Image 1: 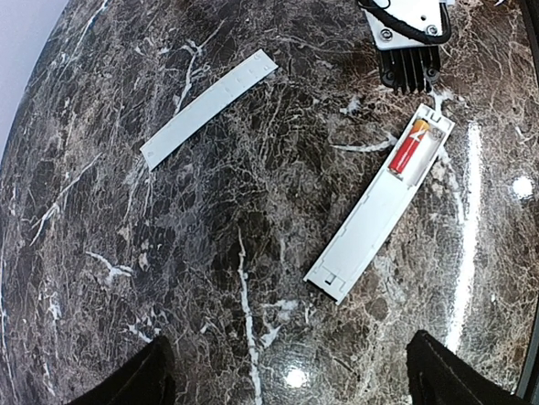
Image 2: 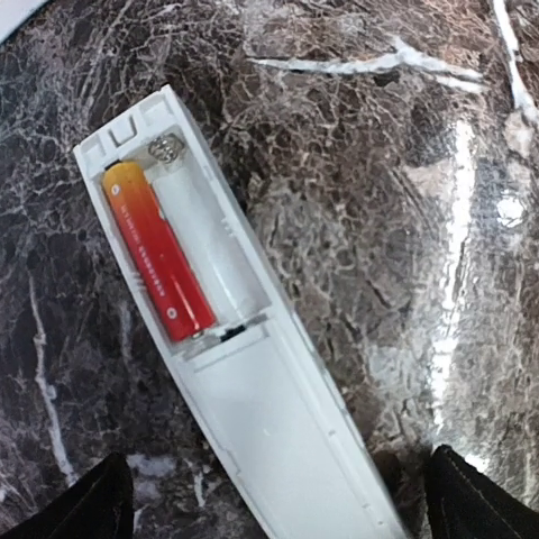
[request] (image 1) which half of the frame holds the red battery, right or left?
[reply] right
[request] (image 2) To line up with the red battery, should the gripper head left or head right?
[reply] left
